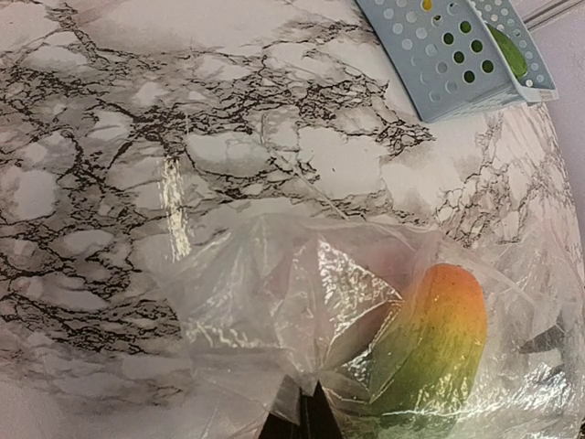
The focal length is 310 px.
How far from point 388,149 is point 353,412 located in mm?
154

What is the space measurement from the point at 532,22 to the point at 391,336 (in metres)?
0.824

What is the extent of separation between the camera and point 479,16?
13.5 cm

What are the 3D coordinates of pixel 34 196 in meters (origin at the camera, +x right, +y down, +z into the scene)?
(-0.107, -0.012, 0.093)

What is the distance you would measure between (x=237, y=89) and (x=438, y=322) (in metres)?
0.151

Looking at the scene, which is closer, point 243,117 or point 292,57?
point 243,117

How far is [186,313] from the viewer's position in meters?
0.117

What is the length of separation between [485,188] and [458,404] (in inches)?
8.06

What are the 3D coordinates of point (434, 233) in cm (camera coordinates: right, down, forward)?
(9.3, 0.6, 19.7)

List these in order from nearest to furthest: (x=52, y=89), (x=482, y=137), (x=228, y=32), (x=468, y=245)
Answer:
(x=52, y=89) < (x=228, y=32) < (x=468, y=245) < (x=482, y=137)

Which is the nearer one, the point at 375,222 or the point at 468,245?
the point at 375,222

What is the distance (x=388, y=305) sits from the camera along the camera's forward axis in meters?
0.144

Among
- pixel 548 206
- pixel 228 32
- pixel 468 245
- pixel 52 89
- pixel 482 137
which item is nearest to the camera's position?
pixel 52 89

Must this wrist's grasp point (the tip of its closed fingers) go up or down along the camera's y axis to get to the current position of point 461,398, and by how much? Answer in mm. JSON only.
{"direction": "down", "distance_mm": 30}

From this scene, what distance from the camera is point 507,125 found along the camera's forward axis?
31.8 cm

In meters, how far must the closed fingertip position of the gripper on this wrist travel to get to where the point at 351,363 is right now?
0.043

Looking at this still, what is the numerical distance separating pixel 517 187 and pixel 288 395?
1.158 feet

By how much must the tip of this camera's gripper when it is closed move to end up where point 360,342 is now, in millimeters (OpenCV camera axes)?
(28, 1, 40)

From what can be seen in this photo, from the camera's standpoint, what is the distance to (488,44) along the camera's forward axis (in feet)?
0.460

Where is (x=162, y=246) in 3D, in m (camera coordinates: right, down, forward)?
(-0.055, 0.008, 0.117)

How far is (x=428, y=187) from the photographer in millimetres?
204

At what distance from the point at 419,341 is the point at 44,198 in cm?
17.2

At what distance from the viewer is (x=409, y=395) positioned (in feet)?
0.388

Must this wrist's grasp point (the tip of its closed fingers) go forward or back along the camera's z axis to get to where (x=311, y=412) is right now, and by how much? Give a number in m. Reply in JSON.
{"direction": "back", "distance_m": 0.025}

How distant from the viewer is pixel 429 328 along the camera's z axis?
128 millimetres

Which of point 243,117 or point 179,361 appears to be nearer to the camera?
point 179,361

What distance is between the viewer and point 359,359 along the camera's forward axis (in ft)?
0.428
